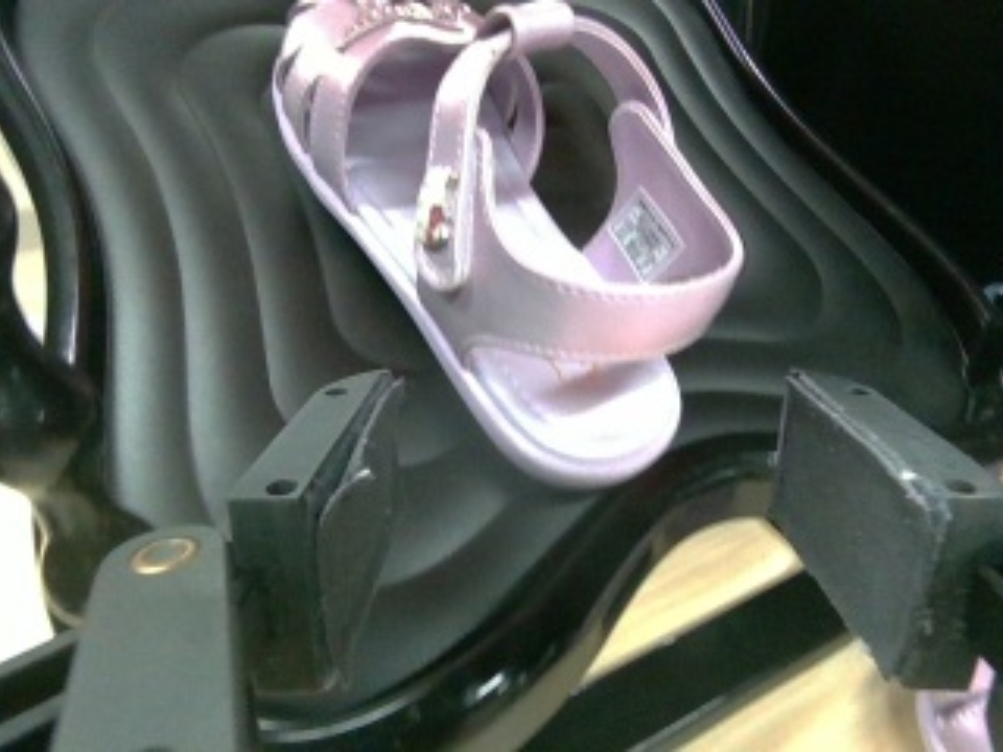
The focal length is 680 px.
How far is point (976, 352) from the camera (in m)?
0.226
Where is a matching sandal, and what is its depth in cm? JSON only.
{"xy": [553, 321], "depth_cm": 13.1}
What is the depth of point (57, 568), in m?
0.087
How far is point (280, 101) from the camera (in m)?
0.199
